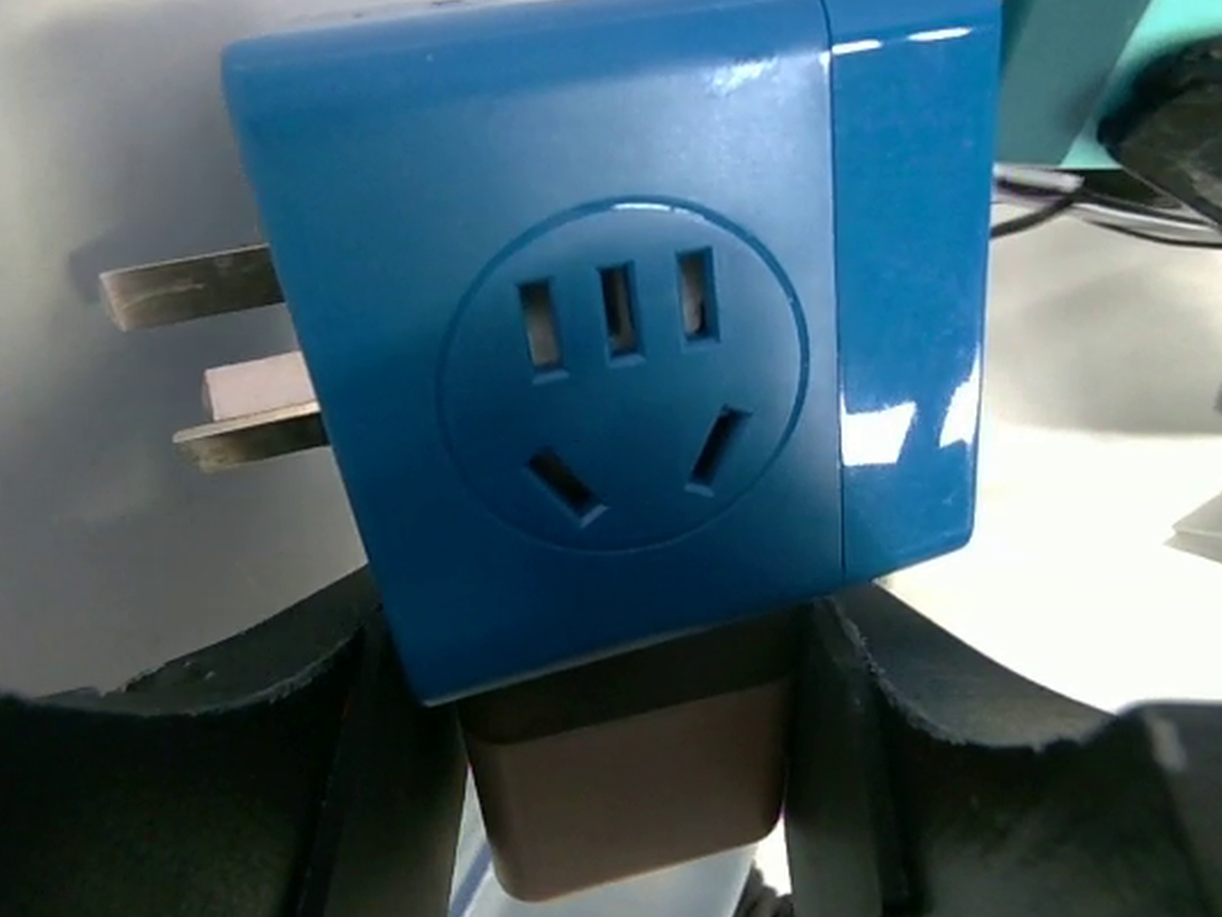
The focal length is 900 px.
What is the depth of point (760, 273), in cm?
7.5
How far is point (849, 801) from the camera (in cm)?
7.7
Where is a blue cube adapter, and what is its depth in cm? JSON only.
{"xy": [627, 246], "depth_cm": 7.1}
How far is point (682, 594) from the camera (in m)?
0.087
